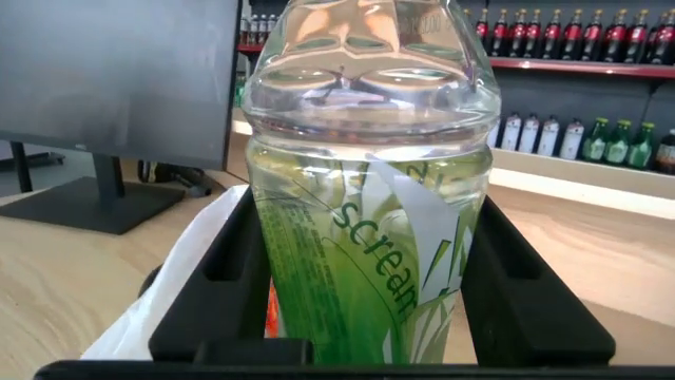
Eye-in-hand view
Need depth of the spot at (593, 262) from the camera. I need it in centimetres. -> It's roughly 45.1 cm from the lens.
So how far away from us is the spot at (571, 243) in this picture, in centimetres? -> I'd estimate 45.7 cm.
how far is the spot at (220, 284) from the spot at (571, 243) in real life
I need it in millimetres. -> Roughly 511 mm in a straight line.
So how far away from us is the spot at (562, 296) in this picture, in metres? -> Around 0.076 m.
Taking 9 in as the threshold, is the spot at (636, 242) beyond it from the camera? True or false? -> true
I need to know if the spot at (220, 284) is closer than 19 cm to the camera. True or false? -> true
